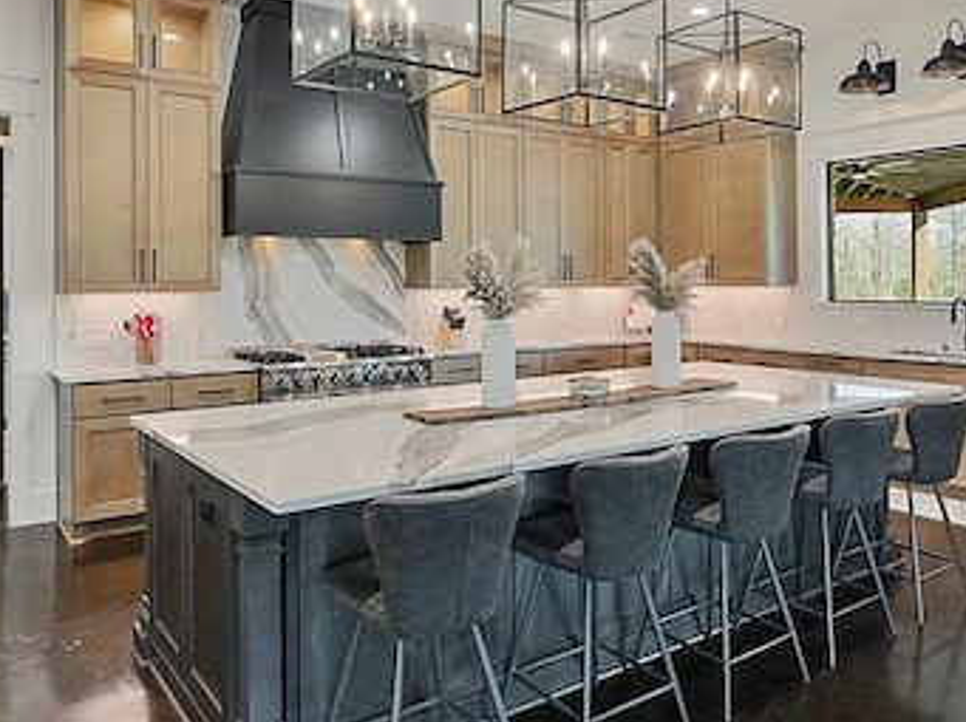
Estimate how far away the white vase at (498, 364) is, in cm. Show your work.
Endpoints: (497, 319), (500, 409)
Actual size ≈ 35.3 cm
Size in pixels = √((500 − 497)² + (409 − 319)²) = 90 px
Focal length ≈ 900 px
Depth = focal length × actual size / size in pixels = 900 × 35.3 / 90 = 353.0 cm
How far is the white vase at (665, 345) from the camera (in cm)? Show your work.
Endpoints: (667, 310), (666, 388)
Actual size ≈ 35.8 cm
Size in pixels = √((667 − 666)² + (388 − 310)²) = 78 px
Depth = focal length × actual size / size in pixels = 900 × 35.8 / 78 = 413.1 cm
